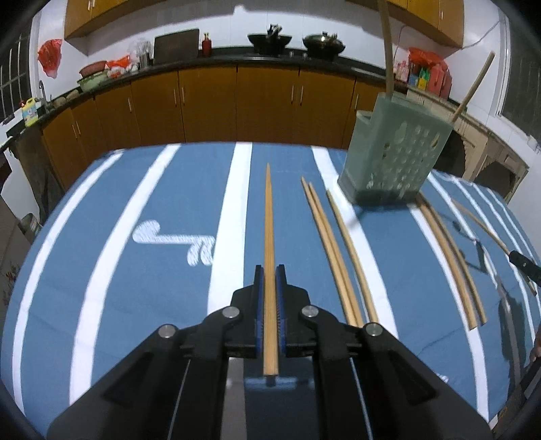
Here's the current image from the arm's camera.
The depth of the spot at pixel x=313, y=210 is 23.7 centimetres.
The depth of the spot at pixel x=186, y=199 is 24.2 centimetres.
The depth of the spot at pixel x=212, y=287 is 16.6 centimetres.
The depth of the spot at pixel x=423, y=243 is 21.6 centimetres.
The depth of the spot at pixel x=163, y=180 is 26.5 centimetres.
The depth of the spot at pixel x=335, y=185 is 28.2 centimetres.
